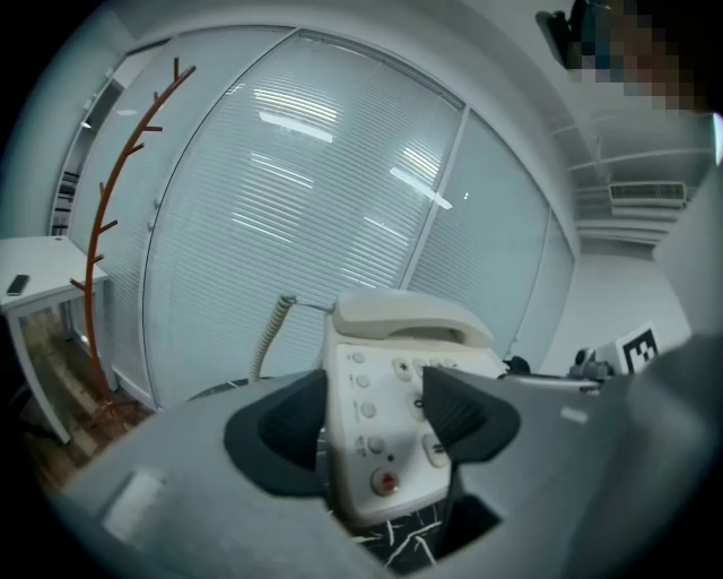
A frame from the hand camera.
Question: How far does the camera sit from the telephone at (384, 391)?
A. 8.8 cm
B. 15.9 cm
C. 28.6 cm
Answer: A.

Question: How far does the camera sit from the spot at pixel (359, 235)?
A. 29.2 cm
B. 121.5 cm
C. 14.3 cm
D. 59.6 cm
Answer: D.

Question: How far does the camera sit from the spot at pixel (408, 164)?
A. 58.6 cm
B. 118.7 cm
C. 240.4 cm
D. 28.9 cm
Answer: A.

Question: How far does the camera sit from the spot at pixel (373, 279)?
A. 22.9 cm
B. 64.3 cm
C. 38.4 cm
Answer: B.

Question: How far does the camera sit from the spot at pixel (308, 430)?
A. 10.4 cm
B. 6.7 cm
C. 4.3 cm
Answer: B.

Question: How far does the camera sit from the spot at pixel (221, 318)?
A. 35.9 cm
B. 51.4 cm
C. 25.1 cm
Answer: B.

